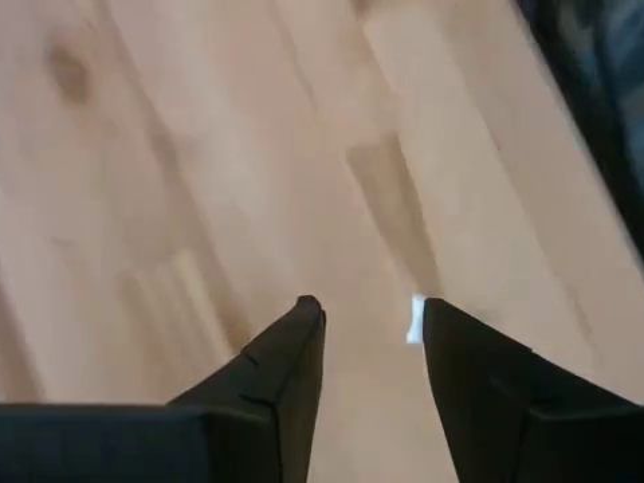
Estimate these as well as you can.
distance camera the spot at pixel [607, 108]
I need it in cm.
25.0 cm
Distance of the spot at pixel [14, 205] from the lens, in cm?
22.1 cm
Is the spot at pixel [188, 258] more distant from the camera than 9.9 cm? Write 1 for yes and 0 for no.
1
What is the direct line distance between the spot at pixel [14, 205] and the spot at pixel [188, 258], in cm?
9.0 cm
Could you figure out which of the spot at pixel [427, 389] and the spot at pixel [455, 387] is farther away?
The spot at pixel [427, 389]
